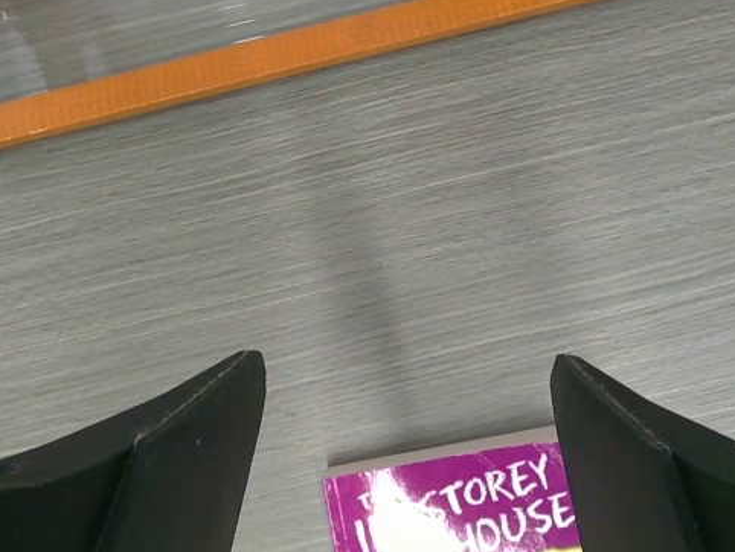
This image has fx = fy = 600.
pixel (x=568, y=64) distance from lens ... 12.8 inches
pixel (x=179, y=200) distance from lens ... 13.2 inches
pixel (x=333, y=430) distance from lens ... 12.6 inches
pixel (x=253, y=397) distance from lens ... 5.7 inches
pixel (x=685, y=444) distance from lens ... 3.3 inches
